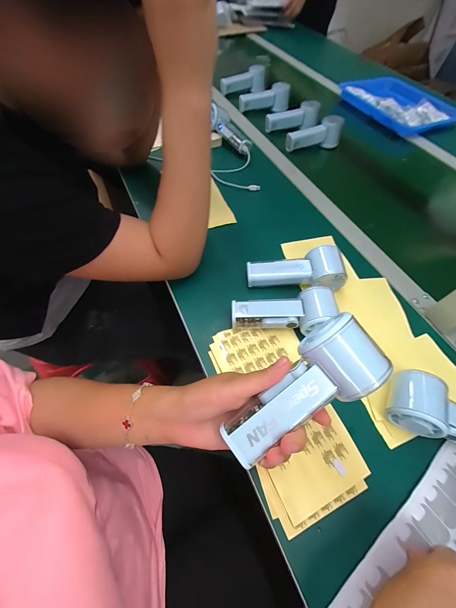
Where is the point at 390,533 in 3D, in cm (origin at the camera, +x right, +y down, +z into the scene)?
(16.8, 23.7, 26.0)

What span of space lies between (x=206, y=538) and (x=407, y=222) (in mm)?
1936

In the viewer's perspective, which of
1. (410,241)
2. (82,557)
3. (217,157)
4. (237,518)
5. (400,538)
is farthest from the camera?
(410,241)

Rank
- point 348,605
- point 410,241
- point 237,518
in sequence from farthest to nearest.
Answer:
point 410,241, point 237,518, point 348,605

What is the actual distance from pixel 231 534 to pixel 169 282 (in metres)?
0.40

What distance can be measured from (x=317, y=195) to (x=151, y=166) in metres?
0.40

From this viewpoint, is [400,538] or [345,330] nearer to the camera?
[345,330]

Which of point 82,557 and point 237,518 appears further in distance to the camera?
point 237,518

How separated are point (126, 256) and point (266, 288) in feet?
0.71

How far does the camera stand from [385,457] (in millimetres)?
298

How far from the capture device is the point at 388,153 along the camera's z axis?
2.363ft

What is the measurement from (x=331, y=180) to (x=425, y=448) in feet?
2.35

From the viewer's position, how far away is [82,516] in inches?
7.99

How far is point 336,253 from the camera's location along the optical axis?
0.40 m

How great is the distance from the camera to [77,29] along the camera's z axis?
0.22 meters

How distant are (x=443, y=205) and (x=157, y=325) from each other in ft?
5.60

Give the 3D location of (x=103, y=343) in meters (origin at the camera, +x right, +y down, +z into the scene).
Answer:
(-0.272, 0.086, 0.551)

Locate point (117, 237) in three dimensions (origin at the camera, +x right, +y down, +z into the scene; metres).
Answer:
(-0.140, -0.085, 0.320)

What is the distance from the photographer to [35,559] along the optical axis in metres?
0.17

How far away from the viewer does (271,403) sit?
210 mm

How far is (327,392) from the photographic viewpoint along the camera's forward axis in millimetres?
208

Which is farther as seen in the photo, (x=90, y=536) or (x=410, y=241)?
(x=410, y=241)

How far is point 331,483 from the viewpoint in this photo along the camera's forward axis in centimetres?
27.6
